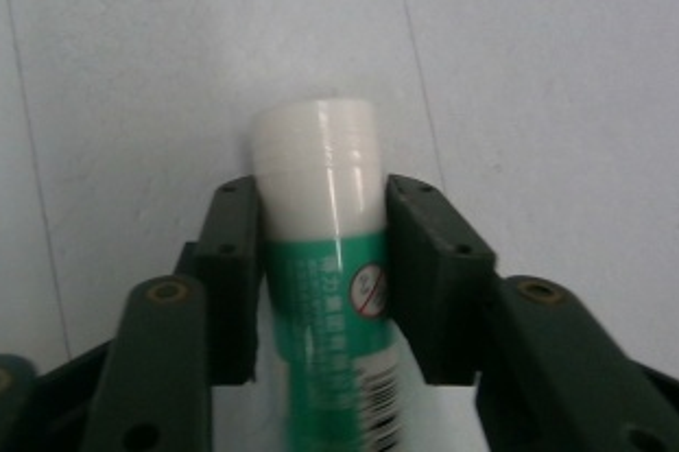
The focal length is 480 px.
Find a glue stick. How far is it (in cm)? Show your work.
Position in the image: (315, 136)
Endpoints: (268, 286), (383, 272)
Size in pixels = sqrt((383 - 268)^2 + (286 - 272)^2) = 116 px
Actual size ≈ 2.1 cm
Depth = focal length * actual size / size in pixels = 480 * 2.1 / 116 = 8.7 cm
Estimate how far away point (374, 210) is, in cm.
8.7
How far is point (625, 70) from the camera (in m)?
0.115
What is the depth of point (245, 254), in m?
0.071
